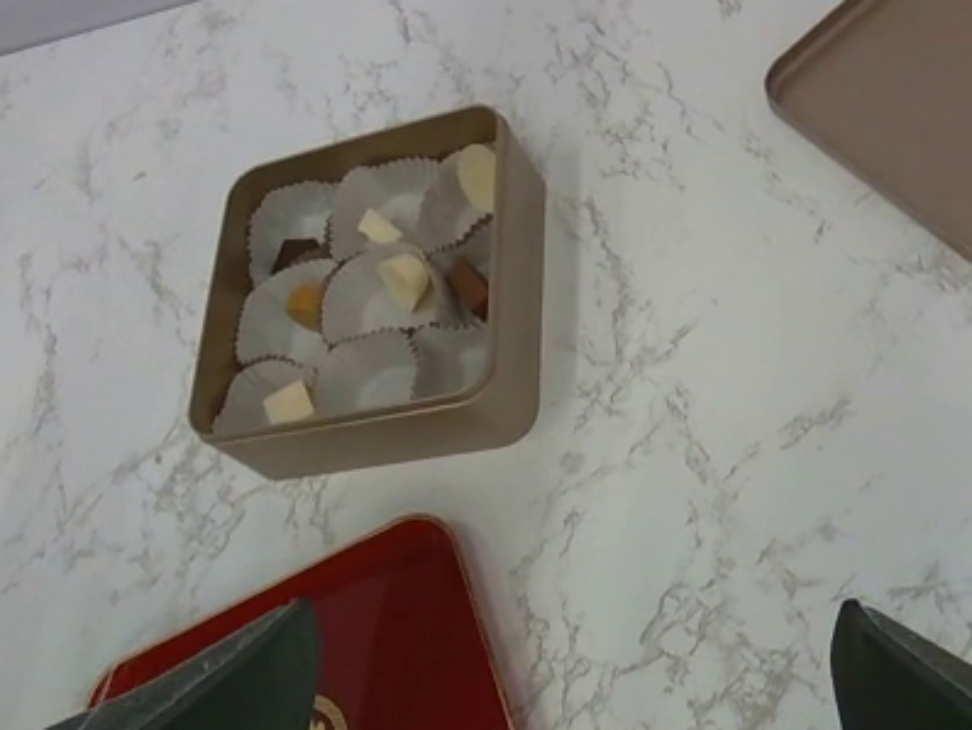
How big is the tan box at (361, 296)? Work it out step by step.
Physical span ~ 19.9 cm
Edges: (204, 320), (542, 269)
Span in the image = sqrt((542 - 204)**2 + (320 - 269)**2) = 342 px
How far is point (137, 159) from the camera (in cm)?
71.7
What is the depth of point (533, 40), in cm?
61.3
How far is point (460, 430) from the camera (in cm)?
49.1
